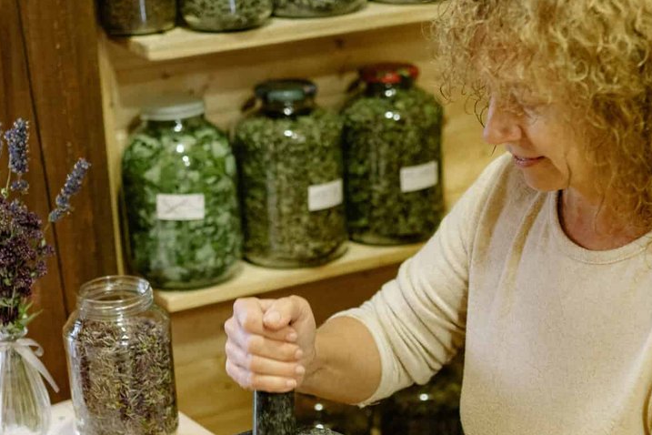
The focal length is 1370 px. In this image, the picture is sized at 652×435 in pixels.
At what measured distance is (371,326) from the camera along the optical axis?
70.8 inches

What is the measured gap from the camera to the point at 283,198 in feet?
7.17

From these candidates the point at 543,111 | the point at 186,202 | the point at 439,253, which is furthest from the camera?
the point at 186,202

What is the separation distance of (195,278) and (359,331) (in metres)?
0.45

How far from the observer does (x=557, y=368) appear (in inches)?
61.5

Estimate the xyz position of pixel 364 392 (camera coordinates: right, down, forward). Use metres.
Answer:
(0.05, 0.23, 1.79)

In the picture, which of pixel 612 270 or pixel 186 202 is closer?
pixel 612 270

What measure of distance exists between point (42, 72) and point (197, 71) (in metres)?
0.31

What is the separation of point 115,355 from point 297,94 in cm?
67

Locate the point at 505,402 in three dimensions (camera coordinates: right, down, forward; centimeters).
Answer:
(21, 22, 162)

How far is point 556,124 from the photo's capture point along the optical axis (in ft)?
4.72

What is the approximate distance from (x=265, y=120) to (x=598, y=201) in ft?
2.57

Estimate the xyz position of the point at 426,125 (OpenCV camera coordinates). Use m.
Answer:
(0.17, -0.15, 2.27)

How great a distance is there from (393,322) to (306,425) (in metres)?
0.58

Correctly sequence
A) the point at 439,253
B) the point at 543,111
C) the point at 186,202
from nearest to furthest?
the point at 543,111
the point at 439,253
the point at 186,202

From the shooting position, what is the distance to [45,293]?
212 cm

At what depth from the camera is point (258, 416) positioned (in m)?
1.45

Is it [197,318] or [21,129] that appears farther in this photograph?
[197,318]

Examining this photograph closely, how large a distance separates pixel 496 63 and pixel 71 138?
850 millimetres

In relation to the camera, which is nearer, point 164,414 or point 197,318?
point 164,414

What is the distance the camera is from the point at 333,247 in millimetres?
2240

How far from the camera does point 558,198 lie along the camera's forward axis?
1634 mm

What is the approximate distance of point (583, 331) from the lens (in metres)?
1.54
